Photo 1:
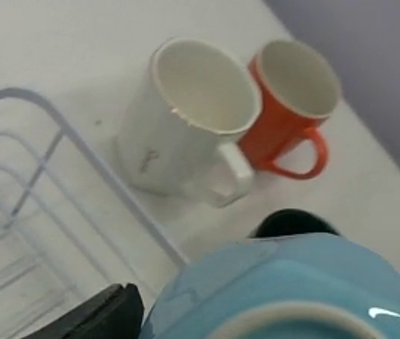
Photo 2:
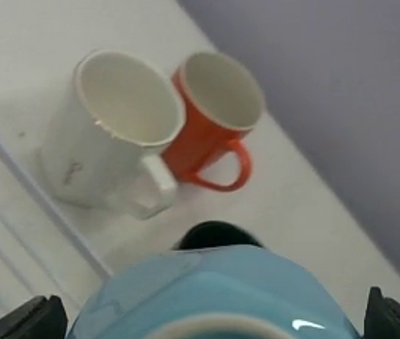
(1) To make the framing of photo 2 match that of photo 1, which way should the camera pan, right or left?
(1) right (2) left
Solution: (2) left
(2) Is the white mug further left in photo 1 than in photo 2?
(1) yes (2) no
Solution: (2) no
